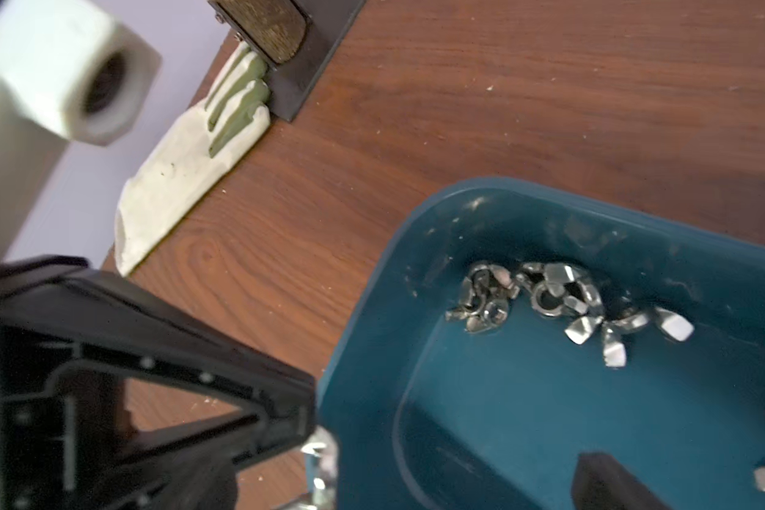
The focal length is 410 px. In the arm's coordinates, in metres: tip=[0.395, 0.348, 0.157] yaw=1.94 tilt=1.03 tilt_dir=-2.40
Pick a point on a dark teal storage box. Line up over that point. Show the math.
Dark teal storage box: pixel (462, 420)
Going straight down, the gripper lands at: (527, 475)
Gap right in the picture ≈ -0.030 m
Gap up in the picture ≈ 0.023 m
Picture right, in the arm's axes = (cos(yaw), sin(yaw)) = (cos(1.94), sin(1.94)) = (-0.361, 0.933)
Picture up, in the arm's axes = (-sin(yaw), cos(yaw)) = (-0.933, -0.361)
Move = gap right · picture right + gap up · picture up = -0.030 · (-0.361, 0.933) + 0.023 · (-0.933, -0.361) = (-0.011, -0.036) m
New position = tip + move = (0.395, 0.348) + (-0.011, -0.036) = (0.384, 0.312) m
Distance to move = √((-0.011)² + (-0.036)²) = 0.038 m
Lined up to begin with (within 0.02 m)? 0.038 ≥ 0.02, so no
